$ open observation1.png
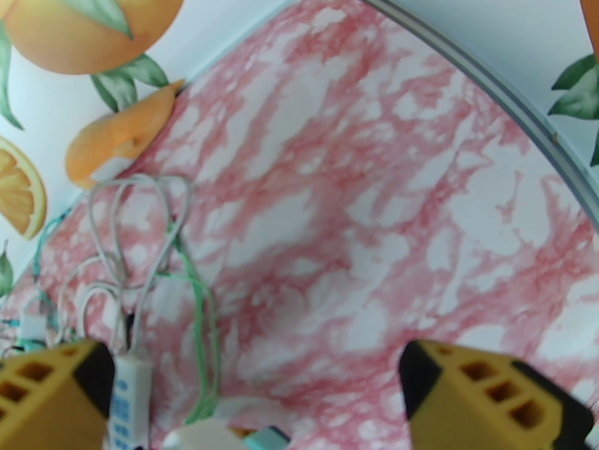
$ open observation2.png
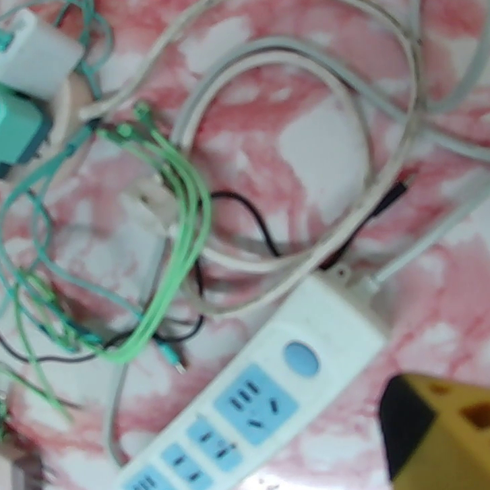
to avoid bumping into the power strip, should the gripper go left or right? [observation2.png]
Left

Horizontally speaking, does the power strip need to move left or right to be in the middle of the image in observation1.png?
Right

